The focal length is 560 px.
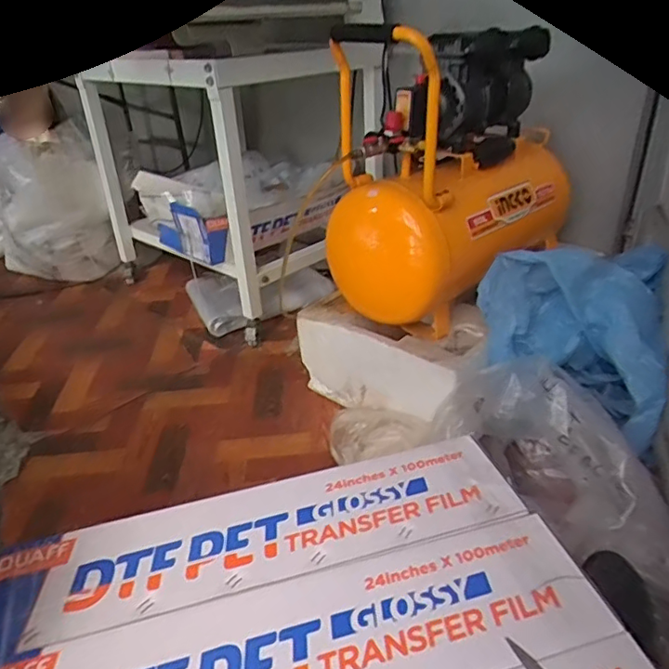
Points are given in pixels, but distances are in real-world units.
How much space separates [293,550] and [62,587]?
10.16 inches

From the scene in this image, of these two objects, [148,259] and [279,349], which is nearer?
[279,349]

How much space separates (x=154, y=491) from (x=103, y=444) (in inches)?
9.34

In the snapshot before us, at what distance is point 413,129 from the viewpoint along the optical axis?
1040 mm

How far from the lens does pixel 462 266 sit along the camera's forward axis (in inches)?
45.51

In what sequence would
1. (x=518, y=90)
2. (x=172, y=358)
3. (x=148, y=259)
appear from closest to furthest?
(x=518, y=90) → (x=172, y=358) → (x=148, y=259)

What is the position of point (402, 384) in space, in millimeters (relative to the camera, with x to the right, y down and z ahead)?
(148, 108, 1205)

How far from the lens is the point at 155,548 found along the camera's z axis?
66.3cm

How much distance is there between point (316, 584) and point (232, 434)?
30.33 inches

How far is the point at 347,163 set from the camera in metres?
1.131

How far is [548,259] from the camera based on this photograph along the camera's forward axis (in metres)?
1.097

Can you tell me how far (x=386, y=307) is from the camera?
122.3cm

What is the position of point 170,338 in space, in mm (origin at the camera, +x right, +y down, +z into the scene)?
(-520, 13, 1763)

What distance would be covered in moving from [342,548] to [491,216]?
2.601 ft

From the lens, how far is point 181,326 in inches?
73.14

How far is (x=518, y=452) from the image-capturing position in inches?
47.84

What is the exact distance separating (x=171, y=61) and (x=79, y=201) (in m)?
0.842

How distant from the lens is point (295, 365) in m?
1.541

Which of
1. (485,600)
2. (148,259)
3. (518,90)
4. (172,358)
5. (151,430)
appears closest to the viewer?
(485,600)

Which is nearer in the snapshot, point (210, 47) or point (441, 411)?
point (441, 411)

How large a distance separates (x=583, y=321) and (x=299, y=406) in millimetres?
704

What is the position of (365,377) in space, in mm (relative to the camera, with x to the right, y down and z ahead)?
(73, 101, 1294)

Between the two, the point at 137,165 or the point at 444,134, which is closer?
the point at 444,134
